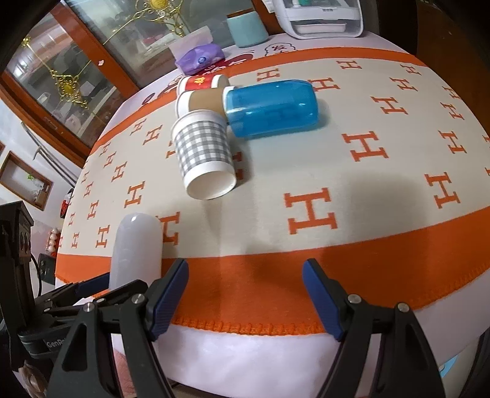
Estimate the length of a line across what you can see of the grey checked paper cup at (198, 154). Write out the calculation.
Real size ≈ 5.5 cm
Endpoints: (177, 159), (230, 149)
Size in the image = √((230 − 177)² + (159 − 149)²) = 54 px
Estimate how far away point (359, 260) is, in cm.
13.6
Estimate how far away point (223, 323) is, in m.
0.152
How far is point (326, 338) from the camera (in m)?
0.120
